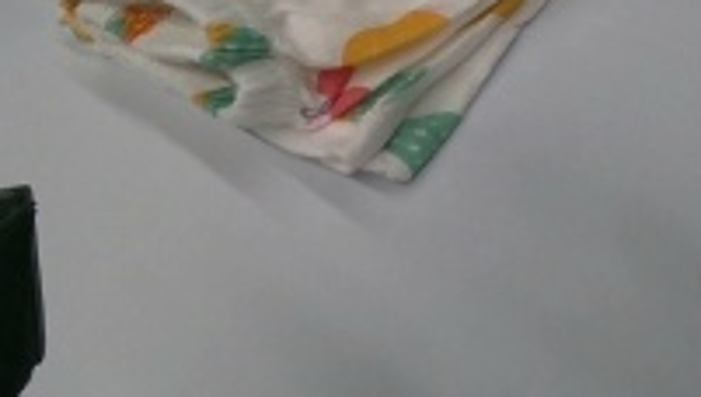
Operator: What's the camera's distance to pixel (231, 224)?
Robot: 19.7 centimeters
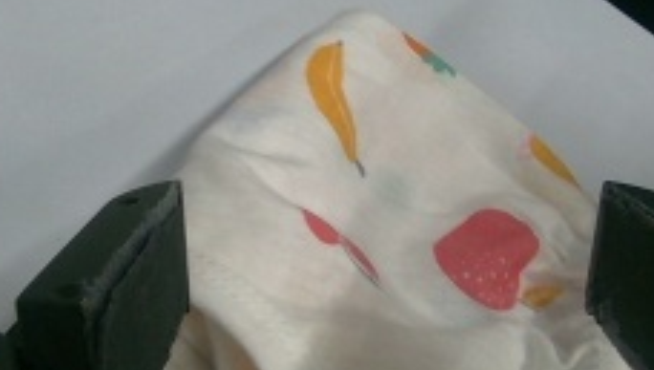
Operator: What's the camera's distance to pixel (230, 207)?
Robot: 12.4 centimeters
